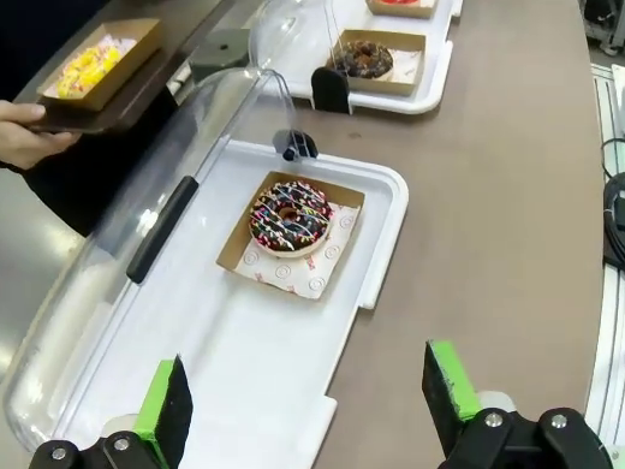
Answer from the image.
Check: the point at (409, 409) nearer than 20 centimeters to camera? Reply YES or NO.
NO
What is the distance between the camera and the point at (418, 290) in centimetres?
46.7 centimeters
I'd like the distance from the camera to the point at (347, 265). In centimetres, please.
48.2 centimeters
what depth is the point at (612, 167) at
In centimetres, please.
66.7 centimeters
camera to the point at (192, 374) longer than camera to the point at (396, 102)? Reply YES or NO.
NO
